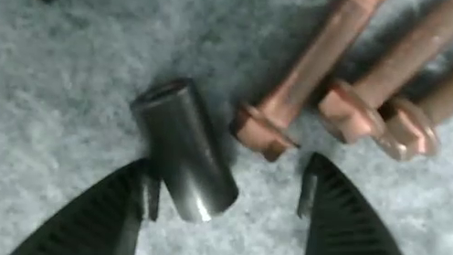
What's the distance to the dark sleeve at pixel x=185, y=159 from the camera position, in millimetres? roughly 104 mm
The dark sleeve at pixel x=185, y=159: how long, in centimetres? roughly 3.7 cm
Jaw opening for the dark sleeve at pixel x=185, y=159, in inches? roughly 0.7 in
